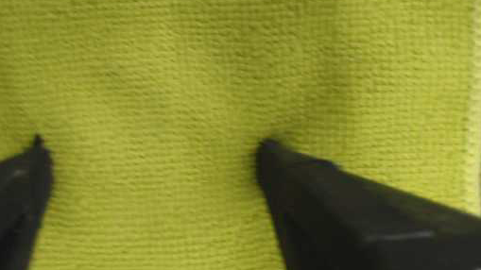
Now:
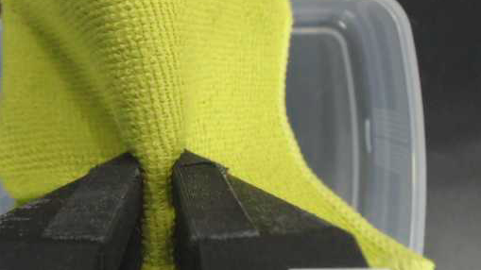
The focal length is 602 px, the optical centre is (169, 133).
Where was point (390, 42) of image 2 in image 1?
out of view
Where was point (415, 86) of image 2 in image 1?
out of view
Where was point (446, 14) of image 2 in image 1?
out of view
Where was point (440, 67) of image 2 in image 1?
out of view
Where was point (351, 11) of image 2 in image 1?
out of view
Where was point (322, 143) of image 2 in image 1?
out of view
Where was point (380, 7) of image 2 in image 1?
out of view
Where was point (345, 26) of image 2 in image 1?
out of view
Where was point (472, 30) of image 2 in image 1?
out of view
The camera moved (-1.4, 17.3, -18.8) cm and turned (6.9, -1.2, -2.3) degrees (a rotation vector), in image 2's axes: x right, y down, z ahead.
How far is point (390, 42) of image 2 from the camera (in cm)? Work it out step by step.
In image 1: out of view, so can't triangulate
Depth by eye ~ 29.6 cm
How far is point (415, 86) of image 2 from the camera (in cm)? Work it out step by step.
In image 1: out of view, so can't triangulate
Depth by eye ~ 27.8 cm
